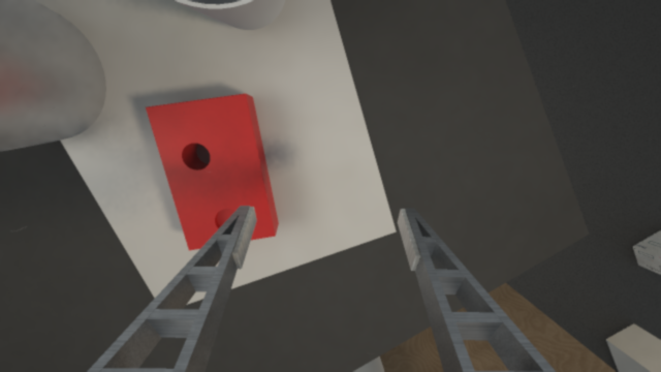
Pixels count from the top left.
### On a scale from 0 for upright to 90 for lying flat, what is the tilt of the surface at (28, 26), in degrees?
4 deg.

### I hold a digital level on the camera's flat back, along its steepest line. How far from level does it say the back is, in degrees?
15 deg.

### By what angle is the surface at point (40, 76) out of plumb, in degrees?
4 deg.

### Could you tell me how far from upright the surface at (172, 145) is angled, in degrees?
90 deg.

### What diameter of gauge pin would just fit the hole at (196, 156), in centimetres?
2 cm.

